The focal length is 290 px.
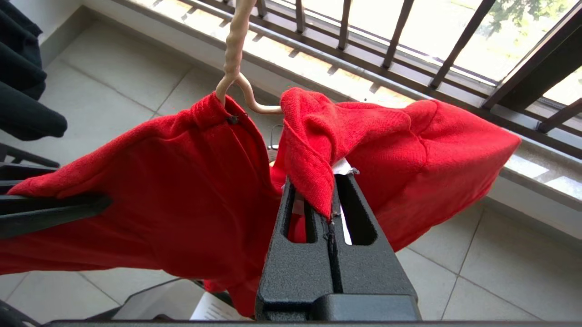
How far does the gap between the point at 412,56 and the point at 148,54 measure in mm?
1030

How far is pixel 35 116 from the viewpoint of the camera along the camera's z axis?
20.11 inches

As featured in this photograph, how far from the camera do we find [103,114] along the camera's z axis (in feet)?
3.684

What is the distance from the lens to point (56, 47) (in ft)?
4.013

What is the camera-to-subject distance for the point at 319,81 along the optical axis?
29.58 inches

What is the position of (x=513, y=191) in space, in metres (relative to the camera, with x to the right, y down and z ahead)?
(0.536, 0.063, 0.701)

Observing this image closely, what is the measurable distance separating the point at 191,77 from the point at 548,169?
1.118 m

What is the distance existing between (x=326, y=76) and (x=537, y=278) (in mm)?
764

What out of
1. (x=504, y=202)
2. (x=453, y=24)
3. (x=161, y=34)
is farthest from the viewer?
(x=161, y=34)

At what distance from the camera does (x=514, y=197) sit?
28.27 inches

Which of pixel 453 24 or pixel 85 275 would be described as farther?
pixel 85 275

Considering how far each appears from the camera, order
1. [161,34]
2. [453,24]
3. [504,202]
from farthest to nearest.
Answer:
[161,34], [504,202], [453,24]

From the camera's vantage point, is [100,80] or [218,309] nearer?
[218,309]

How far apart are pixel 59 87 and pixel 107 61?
0.223 metres

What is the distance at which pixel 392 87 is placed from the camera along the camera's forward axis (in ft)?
2.343

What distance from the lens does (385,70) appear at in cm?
69.4

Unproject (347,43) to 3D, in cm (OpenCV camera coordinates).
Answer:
(13.7, -30.1, 72.3)

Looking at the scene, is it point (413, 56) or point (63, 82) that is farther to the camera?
point (63, 82)

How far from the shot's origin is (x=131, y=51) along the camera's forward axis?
1211 millimetres

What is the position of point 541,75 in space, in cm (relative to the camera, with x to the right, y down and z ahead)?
(46.8, -17.0, 54.2)

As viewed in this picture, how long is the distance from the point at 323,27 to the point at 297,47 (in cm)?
9.0

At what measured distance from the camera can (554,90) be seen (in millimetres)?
570

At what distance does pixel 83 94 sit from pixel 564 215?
1.603 m
